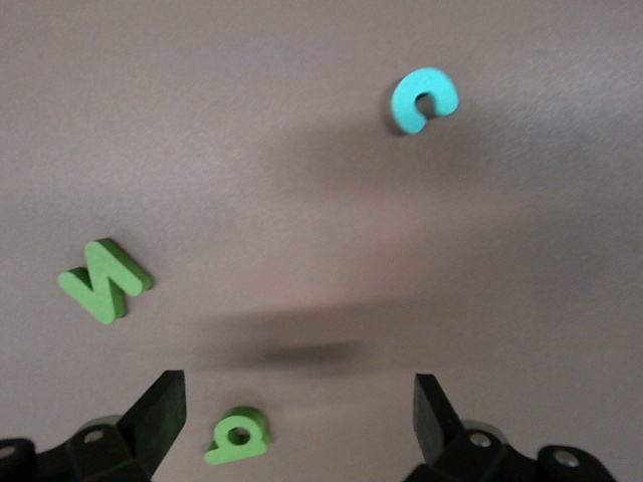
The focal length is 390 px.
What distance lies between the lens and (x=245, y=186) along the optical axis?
171mm

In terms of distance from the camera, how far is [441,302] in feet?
0.588

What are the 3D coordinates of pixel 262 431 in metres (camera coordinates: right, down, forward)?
(-0.030, 0.092, 0.191)

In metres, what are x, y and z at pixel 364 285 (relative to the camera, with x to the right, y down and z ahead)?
(0.018, 0.018, 0.179)

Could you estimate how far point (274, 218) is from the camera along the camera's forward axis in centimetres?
17.4

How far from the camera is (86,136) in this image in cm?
16.9

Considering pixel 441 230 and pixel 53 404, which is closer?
pixel 441 230

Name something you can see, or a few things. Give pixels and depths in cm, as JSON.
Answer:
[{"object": "green letter", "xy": [238, 436], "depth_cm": 19.7}]

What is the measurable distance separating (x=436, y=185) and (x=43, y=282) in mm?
188

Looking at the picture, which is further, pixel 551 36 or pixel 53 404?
pixel 53 404

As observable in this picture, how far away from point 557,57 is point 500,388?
148 mm

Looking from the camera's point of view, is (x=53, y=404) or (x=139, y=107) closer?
(x=139, y=107)

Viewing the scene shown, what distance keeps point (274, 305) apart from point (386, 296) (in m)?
0.052

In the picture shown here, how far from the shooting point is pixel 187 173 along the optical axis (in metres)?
0.171

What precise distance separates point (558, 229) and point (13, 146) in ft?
0.798

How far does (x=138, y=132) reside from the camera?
168 millimetres

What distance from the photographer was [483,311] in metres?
0.179

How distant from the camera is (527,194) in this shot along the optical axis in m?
0.167
